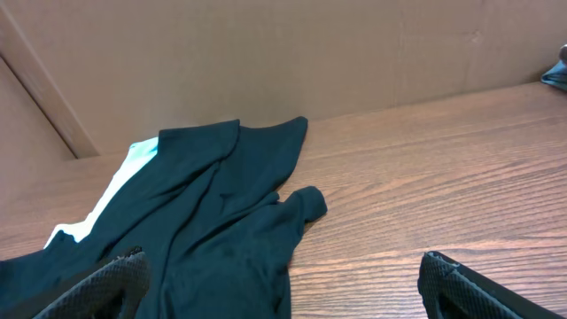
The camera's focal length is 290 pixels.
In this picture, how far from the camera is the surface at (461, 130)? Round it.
The depth is 46 centimetres.

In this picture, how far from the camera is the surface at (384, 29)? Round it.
The depth is 51 centimetres.

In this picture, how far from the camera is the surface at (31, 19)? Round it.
The depth is 48 centimetres.

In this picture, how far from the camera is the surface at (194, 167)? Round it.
The depth is 44 centimetres.

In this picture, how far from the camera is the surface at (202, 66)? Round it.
The depth is 54 centimetres.

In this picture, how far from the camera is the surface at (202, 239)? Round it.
The depth is 30 centimetres.

